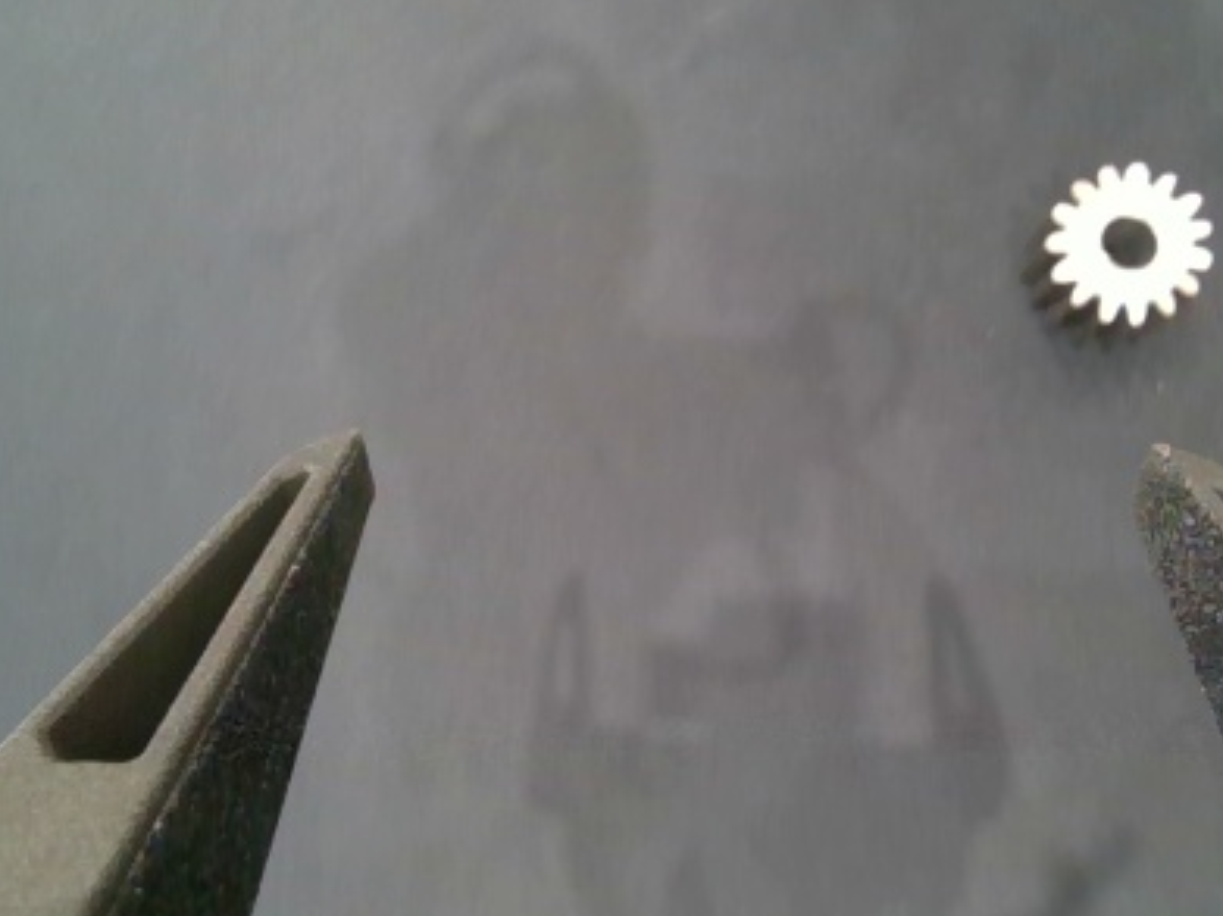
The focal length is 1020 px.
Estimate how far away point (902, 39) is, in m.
0.300
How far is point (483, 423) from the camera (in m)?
0.298
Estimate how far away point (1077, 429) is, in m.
0.288
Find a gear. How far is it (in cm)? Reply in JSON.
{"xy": [1130, 254], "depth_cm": 27.4}
